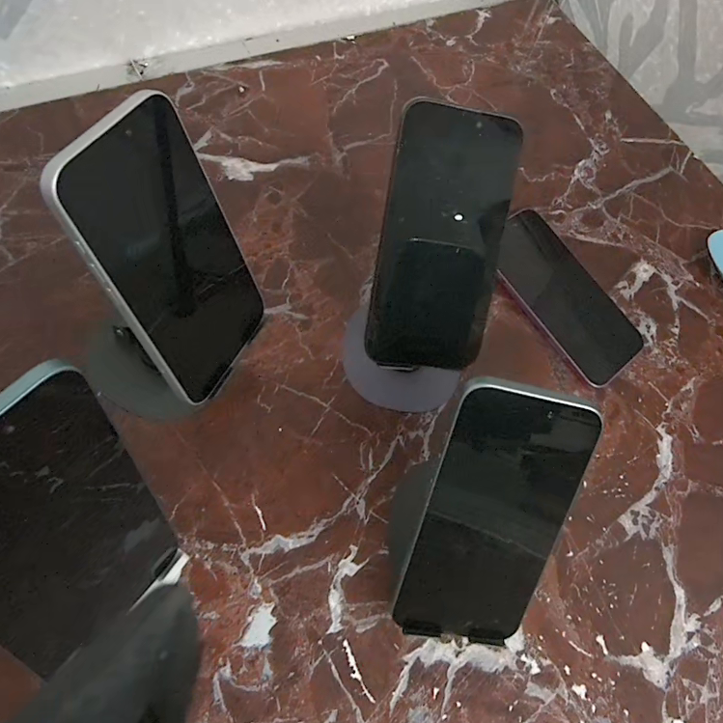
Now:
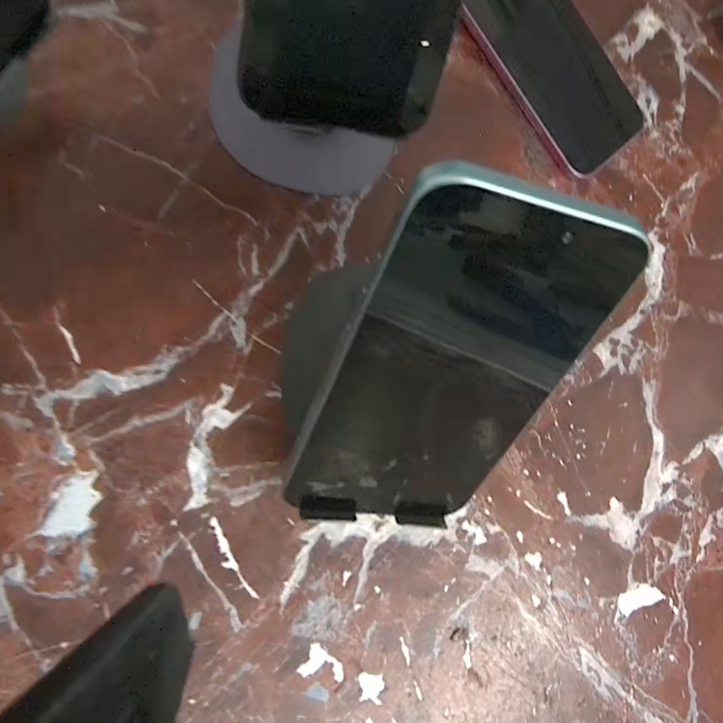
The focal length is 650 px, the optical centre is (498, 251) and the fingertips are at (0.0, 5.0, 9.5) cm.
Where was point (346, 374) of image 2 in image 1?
[425, 530]
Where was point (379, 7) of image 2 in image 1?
[445, 286]
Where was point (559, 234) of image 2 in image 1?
[543, 415]
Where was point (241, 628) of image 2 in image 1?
out of view
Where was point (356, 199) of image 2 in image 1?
[435, 413]
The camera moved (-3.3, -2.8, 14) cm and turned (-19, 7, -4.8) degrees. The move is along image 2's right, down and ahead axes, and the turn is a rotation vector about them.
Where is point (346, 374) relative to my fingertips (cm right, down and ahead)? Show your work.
Match in image 1: (425, 530)
Lens distortion: small, but non-square pixels can throw off triangulation
Estimated depth ≈ 18.9 cm
Right of the camera ≈ -4.4 cm
Down from the camera ≈ 3.3 cm
Offset = (right, down, depth) − fingertips = (-4.4, 3.3, 18.9) − (0.0, 5.0, 9.5) = (-4.4, -1.7, 9.4) cm
Is that point where the fingertips would close? no
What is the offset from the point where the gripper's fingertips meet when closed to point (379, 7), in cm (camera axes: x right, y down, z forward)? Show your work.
Match in image 1: (445, 286)
Lens distortion: small, but non-square pixels can throw off triangulation
Estimated depth ≈ 22.3 cm
Right of the camera ≈ -4.1 cm
Down from the camera ≈ -7.8 cm
Offset = (right, down, depth) − fingertips = (-4.1, -7.8, 22.3) − (0.0, 5.0, 9.5) = (-4.1, -12.8, 12.8) cm
Is that point where the fingertips would close? no
